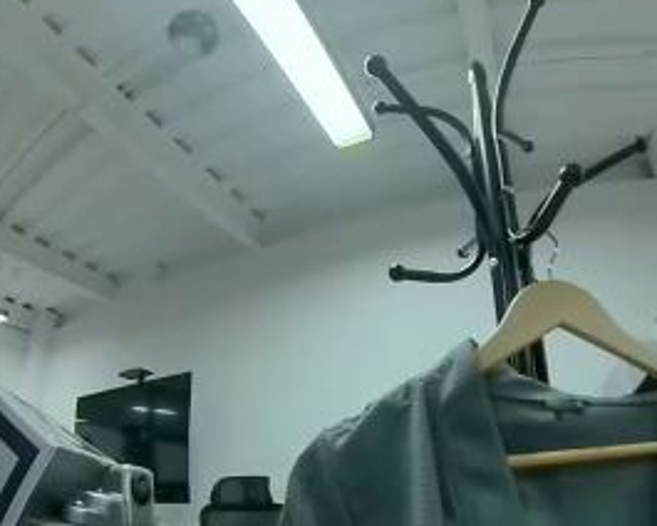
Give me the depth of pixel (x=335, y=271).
2.42 m
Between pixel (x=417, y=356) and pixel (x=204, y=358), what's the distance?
1.56 m
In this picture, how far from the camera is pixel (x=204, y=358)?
2.66 m
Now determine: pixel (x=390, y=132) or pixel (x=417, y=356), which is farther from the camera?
Pixel (x=390, y=132)
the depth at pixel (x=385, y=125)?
2.12 m
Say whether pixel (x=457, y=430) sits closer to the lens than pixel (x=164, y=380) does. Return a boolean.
True
